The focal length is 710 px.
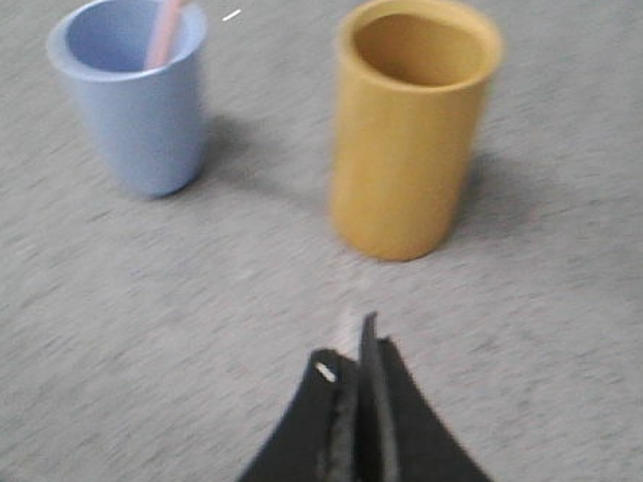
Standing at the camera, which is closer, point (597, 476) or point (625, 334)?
point (597, 476)

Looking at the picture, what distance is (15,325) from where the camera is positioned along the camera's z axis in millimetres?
397

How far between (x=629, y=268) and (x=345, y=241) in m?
0.171

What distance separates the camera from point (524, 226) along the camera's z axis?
443 millimetres

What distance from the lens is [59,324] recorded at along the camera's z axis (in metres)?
0.398

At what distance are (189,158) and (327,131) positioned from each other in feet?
0.344

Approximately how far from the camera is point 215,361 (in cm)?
38.3

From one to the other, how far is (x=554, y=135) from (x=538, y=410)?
214 millimetres

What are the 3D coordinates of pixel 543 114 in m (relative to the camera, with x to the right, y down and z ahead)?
(0.162, -0.092, 0.511)

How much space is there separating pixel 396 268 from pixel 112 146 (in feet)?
0.592

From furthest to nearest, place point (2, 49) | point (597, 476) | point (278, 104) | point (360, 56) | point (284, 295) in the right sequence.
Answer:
point (2, 49) → point (278, 104) → point (284, 295) → point (360, 56) → point (597, 476)

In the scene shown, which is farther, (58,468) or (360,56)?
(360,56)

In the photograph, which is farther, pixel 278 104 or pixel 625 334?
pixel 278 104

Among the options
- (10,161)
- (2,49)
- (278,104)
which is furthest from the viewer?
(2,49)

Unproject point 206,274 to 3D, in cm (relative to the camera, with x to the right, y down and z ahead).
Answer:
(-6.7, 1.9, 41.9)

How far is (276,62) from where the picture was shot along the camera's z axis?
0.546 m

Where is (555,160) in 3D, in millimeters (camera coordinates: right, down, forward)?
(161, -55, 481)

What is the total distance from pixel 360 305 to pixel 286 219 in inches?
3.08

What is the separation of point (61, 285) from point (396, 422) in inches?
14.25

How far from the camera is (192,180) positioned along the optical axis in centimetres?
46.6

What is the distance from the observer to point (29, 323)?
39.8 cm

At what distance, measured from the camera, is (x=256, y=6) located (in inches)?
23.37

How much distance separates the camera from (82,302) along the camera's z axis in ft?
1.334
